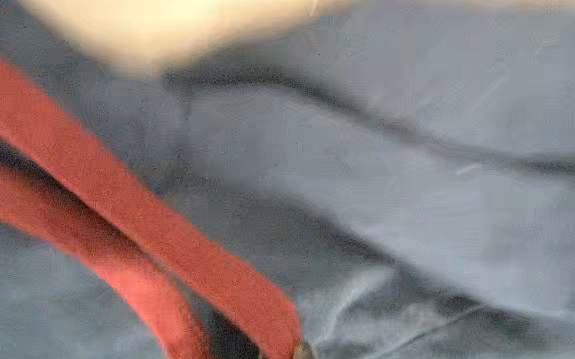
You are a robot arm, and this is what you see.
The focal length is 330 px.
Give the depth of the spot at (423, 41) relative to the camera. Somewhere near 6.5in.
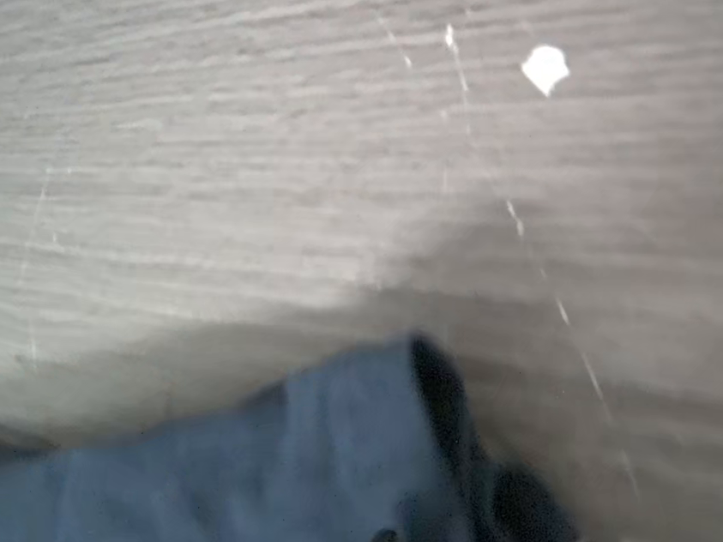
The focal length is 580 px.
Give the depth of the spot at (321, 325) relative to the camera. Somewhere near 5.4in.
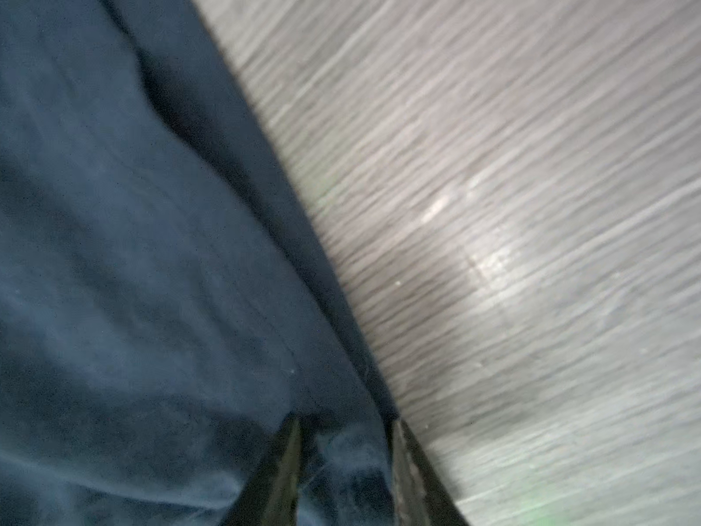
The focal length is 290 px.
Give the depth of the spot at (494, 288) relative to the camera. Somewhere near 2.8in.
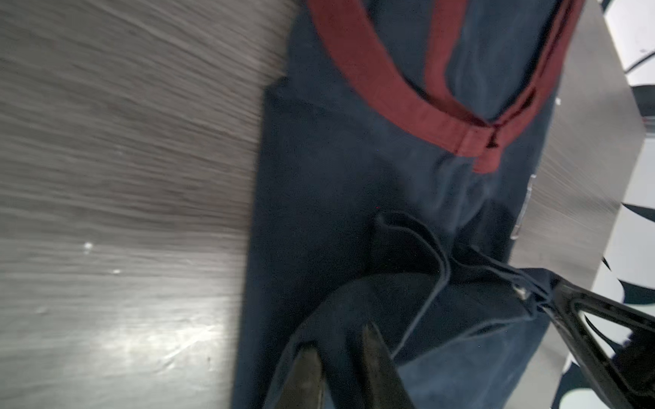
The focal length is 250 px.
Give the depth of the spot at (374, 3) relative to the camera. Somewhere near 4.6in.
